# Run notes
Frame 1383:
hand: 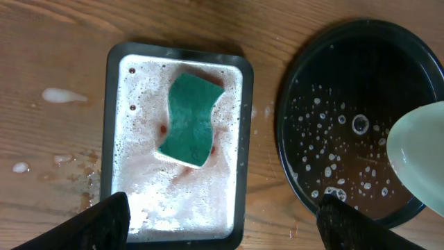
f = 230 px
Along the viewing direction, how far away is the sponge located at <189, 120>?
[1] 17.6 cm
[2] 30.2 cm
[2] 30.2 cm
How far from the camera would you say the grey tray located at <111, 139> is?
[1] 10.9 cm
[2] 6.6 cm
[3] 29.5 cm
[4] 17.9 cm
[3] 29.5 cm
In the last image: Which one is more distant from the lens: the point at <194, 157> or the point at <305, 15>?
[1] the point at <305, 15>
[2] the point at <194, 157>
[1] the point at <305, 15>
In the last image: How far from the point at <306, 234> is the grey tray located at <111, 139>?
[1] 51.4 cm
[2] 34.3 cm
[2] 34.3 cm
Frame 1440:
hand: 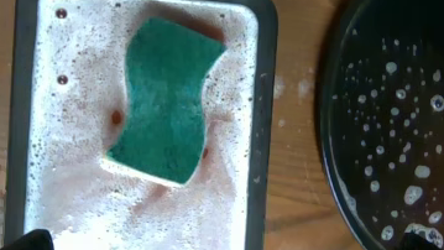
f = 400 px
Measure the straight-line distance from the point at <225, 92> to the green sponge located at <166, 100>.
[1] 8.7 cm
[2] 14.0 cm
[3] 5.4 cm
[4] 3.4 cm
[3] 5.4 cm
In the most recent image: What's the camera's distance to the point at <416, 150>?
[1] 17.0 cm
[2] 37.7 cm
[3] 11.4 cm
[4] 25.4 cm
[2] 37.7 cm
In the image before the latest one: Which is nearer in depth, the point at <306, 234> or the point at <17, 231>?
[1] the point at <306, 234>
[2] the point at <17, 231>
[2] the point at <17, 231>
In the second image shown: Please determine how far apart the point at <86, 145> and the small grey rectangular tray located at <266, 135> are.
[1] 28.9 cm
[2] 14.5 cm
[2] 14.5 cm
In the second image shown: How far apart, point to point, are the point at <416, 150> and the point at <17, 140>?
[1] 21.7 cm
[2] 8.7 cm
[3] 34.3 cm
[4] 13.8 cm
[3] 34.3 cm
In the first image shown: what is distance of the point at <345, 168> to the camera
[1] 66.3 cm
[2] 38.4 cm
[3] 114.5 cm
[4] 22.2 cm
[2] 38.4 cm
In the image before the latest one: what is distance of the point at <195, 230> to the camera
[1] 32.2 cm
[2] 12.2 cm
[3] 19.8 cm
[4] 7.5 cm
[1] 32.2 cm
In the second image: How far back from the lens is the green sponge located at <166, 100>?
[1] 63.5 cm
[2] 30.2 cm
[2] 30.2 cm
